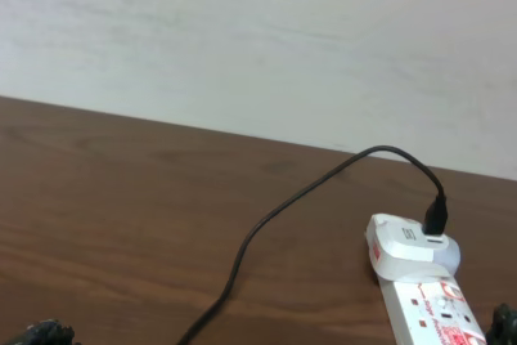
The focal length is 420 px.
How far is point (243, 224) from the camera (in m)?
0.423
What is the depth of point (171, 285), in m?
0.336
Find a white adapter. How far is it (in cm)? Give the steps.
Location: (414, 259)
Opposite edges: (395, 332), (469, 310)
Size in pixels = √((469 − 395)² + (332 − 310)²) = 77 px
Actual size ≈ 6.2 cm
Distance = focal length × actual size ÷ size in pixels = 420 × 6.2 ÷ 77 = 33.8 cm
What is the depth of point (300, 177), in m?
0.531
